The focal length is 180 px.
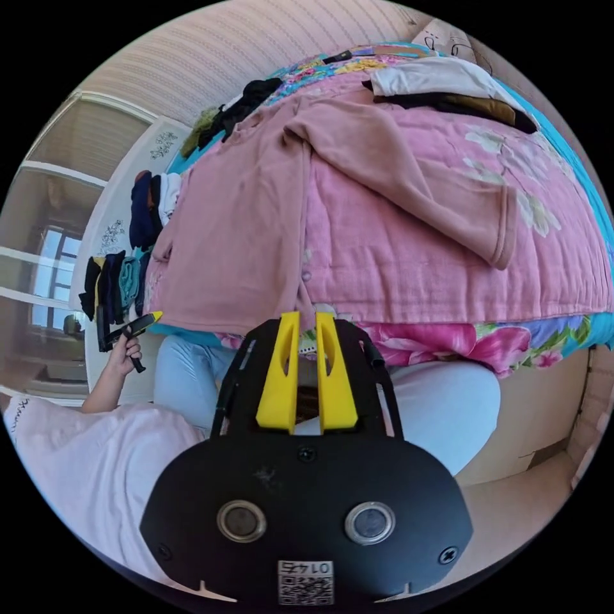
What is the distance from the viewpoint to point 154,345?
103.0cm

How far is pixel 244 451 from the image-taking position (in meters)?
0.044

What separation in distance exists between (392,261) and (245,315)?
199mm

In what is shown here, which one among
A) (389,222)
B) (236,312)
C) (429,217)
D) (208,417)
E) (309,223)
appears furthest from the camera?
(208,417)

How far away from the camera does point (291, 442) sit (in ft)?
0.155

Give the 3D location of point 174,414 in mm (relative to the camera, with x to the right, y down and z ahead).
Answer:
(-266, 199, 265)

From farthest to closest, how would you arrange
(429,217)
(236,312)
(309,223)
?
(236,312)
(309,223)
(429,217)

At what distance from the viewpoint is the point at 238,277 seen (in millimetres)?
251

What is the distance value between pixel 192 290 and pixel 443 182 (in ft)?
1.482

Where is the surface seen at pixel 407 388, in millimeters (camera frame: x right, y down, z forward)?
(106, 80, 165)

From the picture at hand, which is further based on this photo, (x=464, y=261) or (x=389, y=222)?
(x=389, y=222)

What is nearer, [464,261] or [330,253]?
[464,261]

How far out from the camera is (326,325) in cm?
10.4

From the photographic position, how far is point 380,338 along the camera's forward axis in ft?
0.603

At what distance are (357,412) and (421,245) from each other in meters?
0.160

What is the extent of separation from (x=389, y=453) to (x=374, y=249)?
17.0 centimetres

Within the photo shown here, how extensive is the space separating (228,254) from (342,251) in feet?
0.632

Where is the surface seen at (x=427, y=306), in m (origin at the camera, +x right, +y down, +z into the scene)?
(0.113, -0.007, 0.148)

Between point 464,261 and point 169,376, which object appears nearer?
point 464,261

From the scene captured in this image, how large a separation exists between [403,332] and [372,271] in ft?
0.226

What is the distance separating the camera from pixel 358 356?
0.275 feet

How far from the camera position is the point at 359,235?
0.574 ft

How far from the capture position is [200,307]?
313 mm
